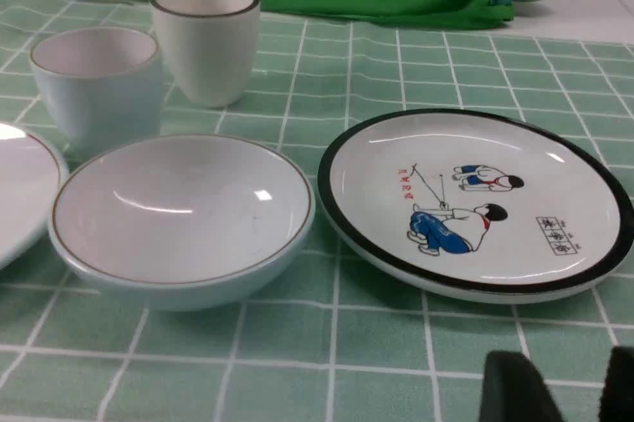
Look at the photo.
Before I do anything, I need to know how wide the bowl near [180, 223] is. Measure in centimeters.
The bowl near [180, 223] measures 12.5 cm across.
